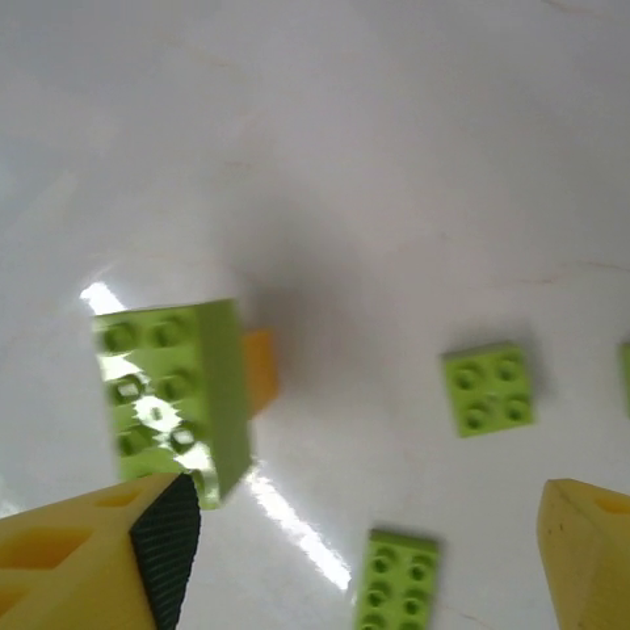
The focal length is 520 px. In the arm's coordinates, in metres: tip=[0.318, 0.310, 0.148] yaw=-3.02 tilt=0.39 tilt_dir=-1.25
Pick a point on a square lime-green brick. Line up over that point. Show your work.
Square lime-green brick: pixel (487, 389)
Where the gripper would land: (390, 367)
Error right in the image ≈ 0.039 m
Error up in the image ≈ -0.004 m
Image right, in the arm's axes = (cos(yaw), sin(yaw)) = (cos(-3.02), sin(-3.02)) = (-0.993, -0.121)
Image up, in the arm's axes = (-sin(yaw), cos(yaw)) = (0.121, -0.993)
Move = error right × image right + error up × image up = 0.039 × (-0.993, -0.121) + (-0.004) × (0.121, -0.993) = (-0.039, -0.001) m
Goal = tip + move = (0.318, 0.310) + (-0.039, -0.001) = (0.279, 0.309) m
Distance to move = √((-0.039)² + (-0.001)²) = 0.039 m
Lined up already (within 0.02 m)? 0.039 ≥ 0.02, so no
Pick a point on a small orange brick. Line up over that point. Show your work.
Small orange brick: pixel (257, 370)
Where the gripper would land: (390, 367)
Error right in the image ≈ -0.054 m
Error up in the image ≈ 0.001 m
Image right, in the arm's axes = (cos(yaw), sin(yaw)) = (cos(-3.02), sin(-3.02)) = (-0.993, -0.121)
Image up, in the arm's axes = (-sin(yaw), cos(yaw)) = (0.121, -0.993)
Move = error right × image right + error up × image up = -0.054 × (-0.993, -0.121) + 0.001 × (0.121, -0.993) = (0.054, 0.006) m
Goal = tip + move = (0.318, 0.310) + (0.054, 0.006) = (0.372, 0.316) m
Distance to move = √(0.054² + 0.006²) = 0.054 m
Lined up already (within 0.02 m)? 0.054 ≥ 0.02, so no
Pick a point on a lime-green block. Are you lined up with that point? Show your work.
Lime-green block: pixel (172, 394)
Where the gripper would land: (390, 367)
Error right in the image ≈ -0.062 m
Error up in the image ≈ 0.005 m (as if seen from straight overhead; perspective puts the point's pixel below the landing spot)
Image right, in the arm's axes = (cos(yaw), sin(yaw)) = (cos(-3.02), sin(-3.02)) = (-0.993, -0.121)
Image up, in the arm's axes = (-sin(yaw), cos(yaw)) = (0.121, -0.993)
Move = error right × image right + error up × image up = -0.062 × (-0.993, -0.121) + 0.005 × (0.121, -0.993) = (0.062, 0.003) m
Goal = tip + move = (0.318, 0.310) + (0.062, 0.003) = (0.380, 0.313) m
Distance to move = √(0.062² + 0.003²) = 0.062 m
Lined up (within 0.02 m)? 0.062 ≥ 0.02, so no
